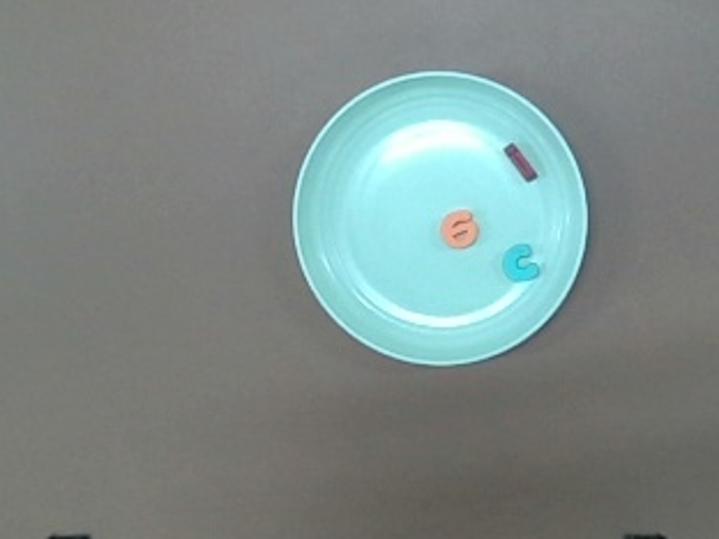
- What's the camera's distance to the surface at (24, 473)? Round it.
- 69 cm
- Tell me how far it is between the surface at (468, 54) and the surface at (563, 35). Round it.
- 6 cm
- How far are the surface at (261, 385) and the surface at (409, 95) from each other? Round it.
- 23 cm
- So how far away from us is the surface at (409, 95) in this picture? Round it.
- 59 cm
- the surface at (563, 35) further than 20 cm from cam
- yes
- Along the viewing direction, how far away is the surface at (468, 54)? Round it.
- 60 cm
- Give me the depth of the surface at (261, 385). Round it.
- 65 cm
